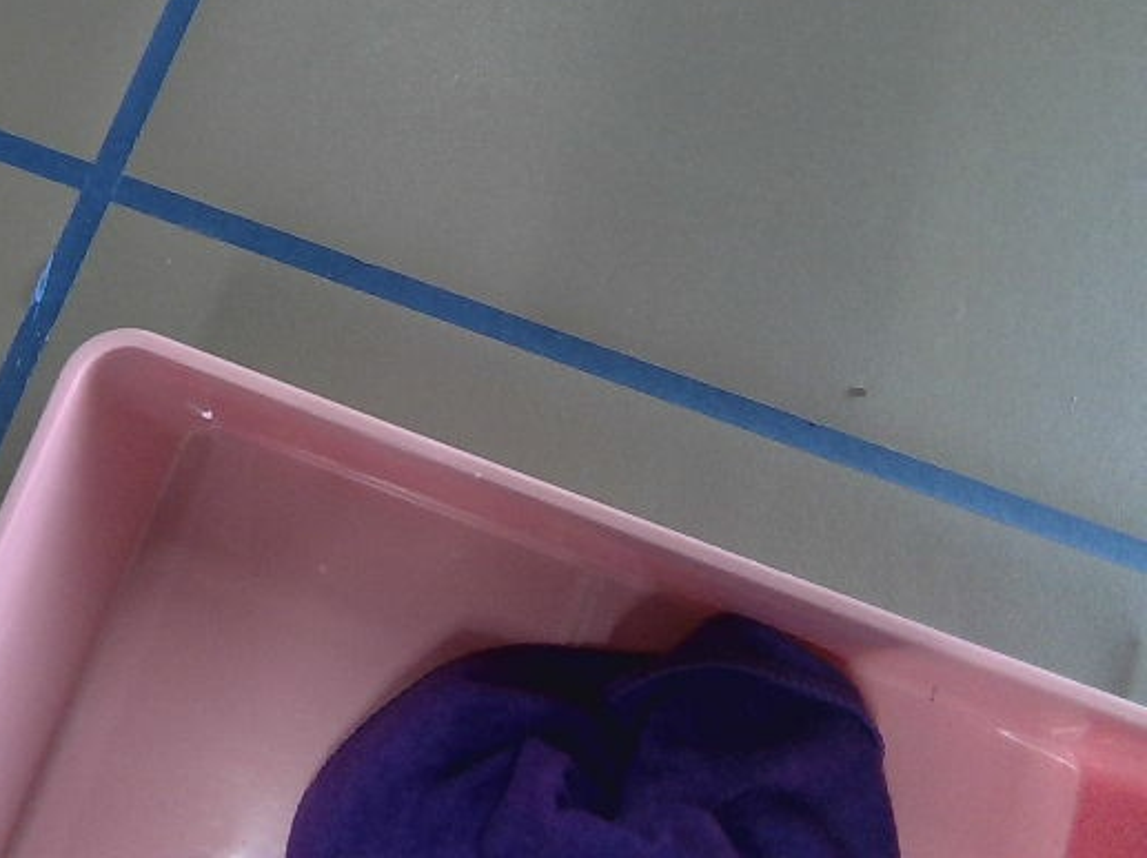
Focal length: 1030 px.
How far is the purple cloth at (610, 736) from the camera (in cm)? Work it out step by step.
Real size ~ 15.8 cm
Endpoints: (351, 736), (879, 736)
Size in pixels = 879 - 351 = 528 px
Depth = focal length * real size / size in pixels = 1030 * 15.8 / 528 = 30.8 cm
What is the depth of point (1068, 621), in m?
0.336
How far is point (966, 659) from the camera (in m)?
0.231
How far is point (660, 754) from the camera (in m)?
0.294
